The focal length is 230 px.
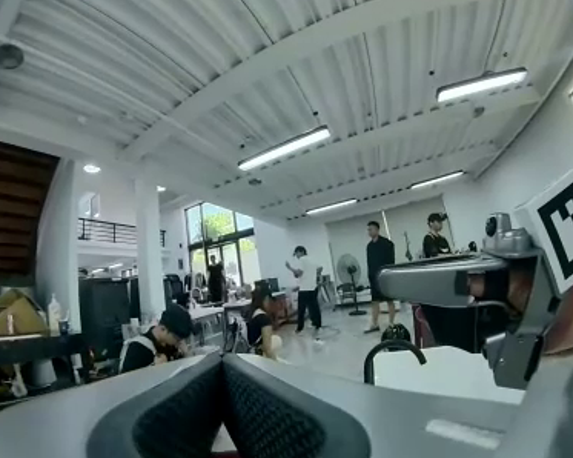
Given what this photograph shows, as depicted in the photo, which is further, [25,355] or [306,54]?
[306,54]

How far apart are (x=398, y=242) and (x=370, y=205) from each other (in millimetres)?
1111

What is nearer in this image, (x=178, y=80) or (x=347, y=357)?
(x=178, y=80)

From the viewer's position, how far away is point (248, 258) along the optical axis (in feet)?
15.411

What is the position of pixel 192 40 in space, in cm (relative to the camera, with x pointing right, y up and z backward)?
(-61.7, 144.5, -139.0)

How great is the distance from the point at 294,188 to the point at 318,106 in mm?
2331

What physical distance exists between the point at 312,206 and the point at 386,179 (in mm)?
1728

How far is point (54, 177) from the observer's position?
2.003 meters

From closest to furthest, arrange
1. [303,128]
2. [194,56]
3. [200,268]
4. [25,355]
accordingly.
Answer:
1. [25,355]
2. [194,56]
3. [303,128]
4. [200,268]

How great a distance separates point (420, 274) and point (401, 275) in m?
0.015

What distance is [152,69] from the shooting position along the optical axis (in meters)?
1.496

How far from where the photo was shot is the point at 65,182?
6.046ft

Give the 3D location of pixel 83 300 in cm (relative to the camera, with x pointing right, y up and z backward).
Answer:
(-206.9, -75.6, -175.7)

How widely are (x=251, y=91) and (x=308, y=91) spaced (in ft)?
1.962

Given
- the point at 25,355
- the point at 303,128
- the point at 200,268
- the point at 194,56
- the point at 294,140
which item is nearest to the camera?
the point at 25,355

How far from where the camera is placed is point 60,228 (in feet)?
5.757

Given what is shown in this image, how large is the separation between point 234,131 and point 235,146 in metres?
0.346

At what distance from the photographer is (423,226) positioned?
5499mm

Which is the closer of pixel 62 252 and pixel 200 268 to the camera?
pixel 62 252

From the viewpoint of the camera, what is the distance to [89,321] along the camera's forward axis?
1702 millimetres

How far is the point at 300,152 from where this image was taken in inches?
139.63

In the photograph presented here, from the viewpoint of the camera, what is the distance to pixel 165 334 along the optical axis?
116.0 cm

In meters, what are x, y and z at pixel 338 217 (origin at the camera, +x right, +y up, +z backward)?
(1.222, 0.270, -5.559)
